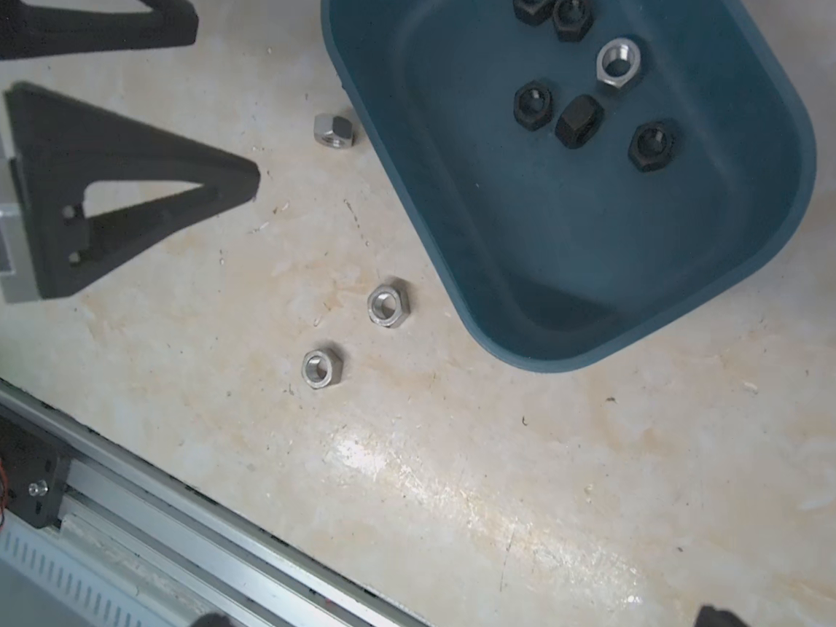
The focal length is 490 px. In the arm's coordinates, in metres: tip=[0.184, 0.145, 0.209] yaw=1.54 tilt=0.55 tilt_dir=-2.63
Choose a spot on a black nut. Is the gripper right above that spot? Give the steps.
Black nut: pixel (581, 117)
Where the gripper would land: (574, 437)
Gap right in the picture ≈ 0.005 m
Gap up in the picture ≈ 0.163 m
Picture right, in the arm's axes = (cos(yaw), sin(yaw)) = (cos(1.54), sin(1.54)) = (0.031, 1.000)
Picture up, in the arm's axes = (-sin(yaw), cos(yaw)) = (-1.000, 0.031)
Move = gap right · picture right + gap up · picture up = 0.005 · (0.031, 1.000) + 0.163 · (-1.000, 0.031) = (-0.163, 0.010) m
Goal = tip + move = (0.184, 0.145) + (-0.163, 0.010) = (0.021, 0.155) m
Distance to move = √((-0.163)² + 0.010²) = 0.163 m
Lined up (within 0.02 m)? 0.163 ≥ 0.02, so no
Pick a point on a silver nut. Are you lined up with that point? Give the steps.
Silver nut: pixel (387, 305)
Where the gripper would land: (574, 437)
Gap right in the picture ≈ -0.121 m
Gap up in the picture ≈ 0.072 m
Picture right, in the arm's axes = (cos(yaw), sin(yaw)) = (cos(1.54), sin(1.54)) = (0.031, 1.000)
Picture up, in the arm's axes = (-sin(yaw), cos(yaw)) = (-1.000, 0.031)
Move = gap right · picture right + gap up · picture up = -0.121 · (0.031, 1.000) + 0.072 · (-1.000, 0.031) = (-0.076, -0.119) m
Goal = tip + move = (0.184, 0.145) + (-0.076, -0.119) = (0.108, 0.026) m
Distance to move = √((-0.076)² + (-0.119)²) = 0.141 m
Lined up (within 0.02 m)? 0.141 ≥ 0.02, so no
